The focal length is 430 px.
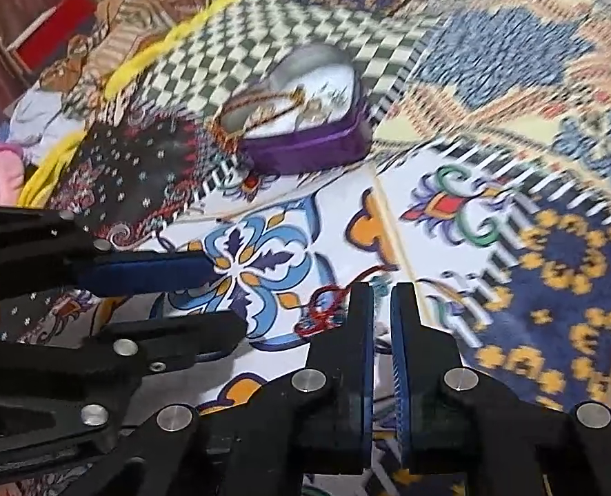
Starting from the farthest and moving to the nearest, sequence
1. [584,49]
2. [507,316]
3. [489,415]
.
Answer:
[584,49], [507,316], [489,415]

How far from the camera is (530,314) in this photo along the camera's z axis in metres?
0.145

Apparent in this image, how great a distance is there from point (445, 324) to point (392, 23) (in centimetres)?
31.1

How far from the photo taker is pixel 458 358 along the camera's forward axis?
0.295 ft

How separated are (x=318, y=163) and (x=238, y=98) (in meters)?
0.083

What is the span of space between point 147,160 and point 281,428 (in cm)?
28.2

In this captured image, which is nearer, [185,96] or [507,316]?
[507,316]

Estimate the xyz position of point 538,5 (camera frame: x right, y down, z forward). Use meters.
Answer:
(0.195, -0.206, 0.281)

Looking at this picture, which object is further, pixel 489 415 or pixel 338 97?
pixel 338 97

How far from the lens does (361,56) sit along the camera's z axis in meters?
0.303

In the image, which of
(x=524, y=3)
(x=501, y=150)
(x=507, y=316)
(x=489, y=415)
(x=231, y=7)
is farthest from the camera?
(x=231, y=7)

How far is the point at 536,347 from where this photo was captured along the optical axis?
5.41 inches

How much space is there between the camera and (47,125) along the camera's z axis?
2.325ft

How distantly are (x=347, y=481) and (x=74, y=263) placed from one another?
0.418ft

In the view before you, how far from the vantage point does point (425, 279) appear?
0.168 meters

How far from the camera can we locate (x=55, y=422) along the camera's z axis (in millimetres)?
97

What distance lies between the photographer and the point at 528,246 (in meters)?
0.164

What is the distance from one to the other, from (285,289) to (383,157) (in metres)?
0.100

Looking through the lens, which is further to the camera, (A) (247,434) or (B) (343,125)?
(B) (343,125)

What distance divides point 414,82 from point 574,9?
164 millimetres

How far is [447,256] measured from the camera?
0.172 m

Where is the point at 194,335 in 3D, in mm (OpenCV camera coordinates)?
(-40, 32, 147)

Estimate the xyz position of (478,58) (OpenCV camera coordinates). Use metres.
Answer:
(0.120, -0.133, 0.262)
